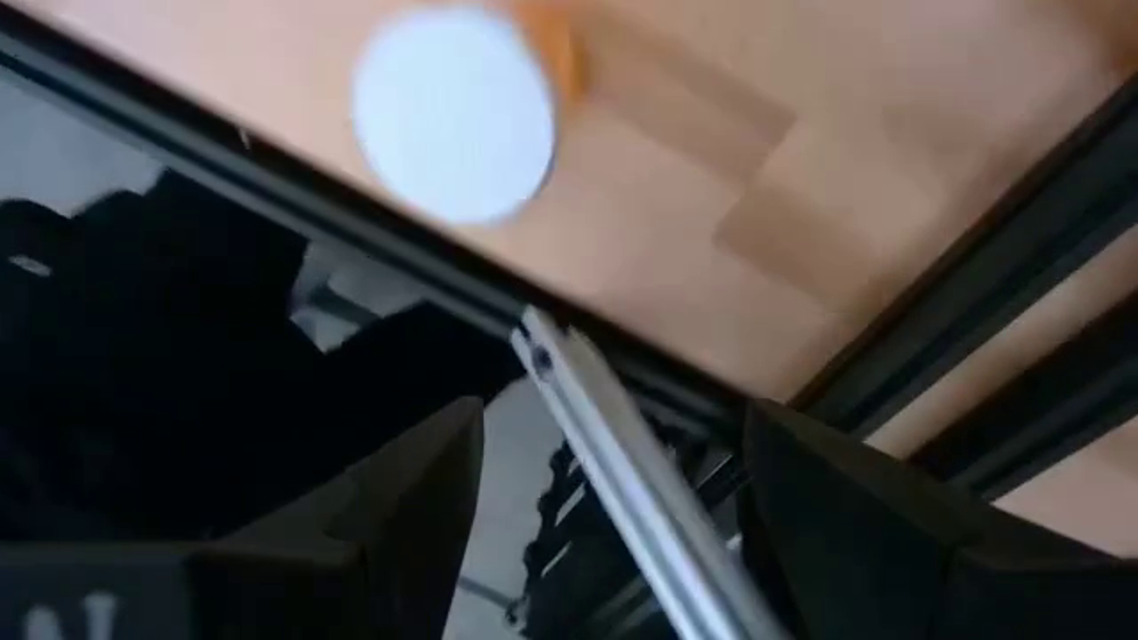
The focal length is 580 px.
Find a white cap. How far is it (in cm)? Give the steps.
Position in the image: (452, 100)
Opposite edges: (352, 115), (553, 115)
Apparent size = 553 - 352 = 201 px
Actual size ≈ 4.3 cm
Depth = focal length · actual size / apparent size = 580 · 4.3 / 201 = 12.4 cm
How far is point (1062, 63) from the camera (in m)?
0.14
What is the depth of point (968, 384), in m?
0.20
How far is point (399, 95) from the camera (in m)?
0.12
